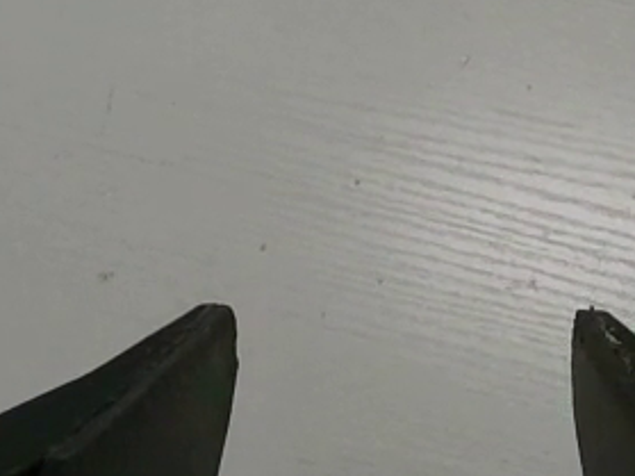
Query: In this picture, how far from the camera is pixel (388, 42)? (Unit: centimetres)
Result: 31.6 cm
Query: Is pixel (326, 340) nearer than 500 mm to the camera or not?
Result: Yes
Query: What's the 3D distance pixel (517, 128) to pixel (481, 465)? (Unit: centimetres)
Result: 11.3 cm
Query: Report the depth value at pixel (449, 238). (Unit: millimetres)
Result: 297 mm
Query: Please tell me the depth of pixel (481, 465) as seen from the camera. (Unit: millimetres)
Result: 279 mm
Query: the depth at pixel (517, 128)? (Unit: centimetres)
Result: 30.1 cm
